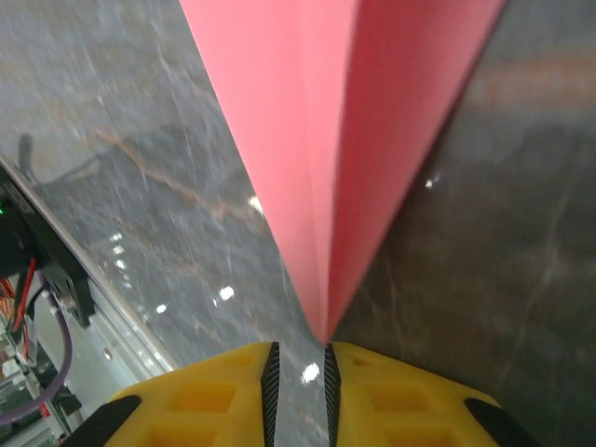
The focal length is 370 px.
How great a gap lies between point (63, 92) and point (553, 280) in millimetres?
180

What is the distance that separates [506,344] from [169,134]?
0.324ft

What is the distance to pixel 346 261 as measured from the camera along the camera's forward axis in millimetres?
60

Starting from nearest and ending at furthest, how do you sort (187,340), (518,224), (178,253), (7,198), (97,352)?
(518,224), (178,253), (187,340), (7,198), (97,352)

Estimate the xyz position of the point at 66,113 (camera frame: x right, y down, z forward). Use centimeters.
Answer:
(-10.3, -4.7, 15.8)

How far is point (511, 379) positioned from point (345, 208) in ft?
0.140

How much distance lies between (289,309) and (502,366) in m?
0.054

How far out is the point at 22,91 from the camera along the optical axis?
189 millimetres

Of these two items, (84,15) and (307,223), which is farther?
(84,15)

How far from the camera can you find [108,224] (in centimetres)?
17.7

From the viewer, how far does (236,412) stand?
60mm

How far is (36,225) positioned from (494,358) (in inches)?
12.37

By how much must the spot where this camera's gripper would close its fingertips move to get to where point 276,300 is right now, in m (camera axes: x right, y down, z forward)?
(-0.008, -0.013, 0.010)

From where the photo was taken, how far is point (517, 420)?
0.213ft

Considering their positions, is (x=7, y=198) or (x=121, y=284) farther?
(x=7, y=198)

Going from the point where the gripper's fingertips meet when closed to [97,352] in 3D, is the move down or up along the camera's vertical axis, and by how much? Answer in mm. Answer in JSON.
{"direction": "down", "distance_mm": 84}

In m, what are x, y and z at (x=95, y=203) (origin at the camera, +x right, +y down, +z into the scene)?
(-0.102, -0.008, 0.179)

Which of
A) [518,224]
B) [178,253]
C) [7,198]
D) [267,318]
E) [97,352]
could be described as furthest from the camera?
[97,352]

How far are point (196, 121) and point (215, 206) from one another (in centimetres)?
2.4

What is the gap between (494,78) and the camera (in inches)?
1.88

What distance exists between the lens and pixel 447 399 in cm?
6.3

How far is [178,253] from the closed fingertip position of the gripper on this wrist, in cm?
6.6

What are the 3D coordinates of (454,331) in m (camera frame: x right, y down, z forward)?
(0.028, 0.021, 0.067)

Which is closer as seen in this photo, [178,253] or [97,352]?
[178,253]

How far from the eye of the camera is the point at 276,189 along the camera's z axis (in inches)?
2.53

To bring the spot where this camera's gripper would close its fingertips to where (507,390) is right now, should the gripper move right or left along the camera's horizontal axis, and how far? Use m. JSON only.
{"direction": "right", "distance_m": 0.036}

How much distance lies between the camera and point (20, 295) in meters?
0.294
